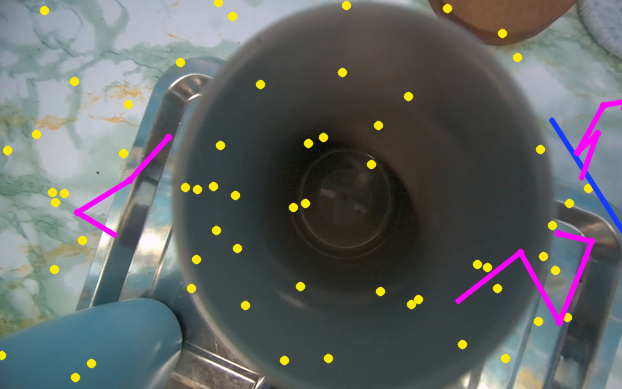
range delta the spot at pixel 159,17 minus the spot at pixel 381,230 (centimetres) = 3.0
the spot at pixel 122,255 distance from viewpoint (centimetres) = 16.5
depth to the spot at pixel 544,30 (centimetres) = 15.2
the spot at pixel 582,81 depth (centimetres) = 15.3
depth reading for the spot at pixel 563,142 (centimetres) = 15.3
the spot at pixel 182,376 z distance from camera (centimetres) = 16.3
